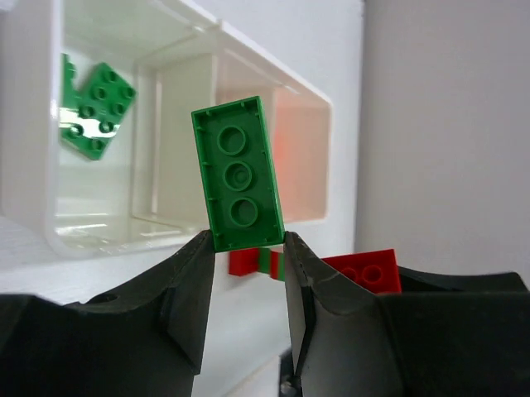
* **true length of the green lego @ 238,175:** 6.3 cm
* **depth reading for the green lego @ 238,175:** 14.3 cm
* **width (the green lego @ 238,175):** 3.2 cm
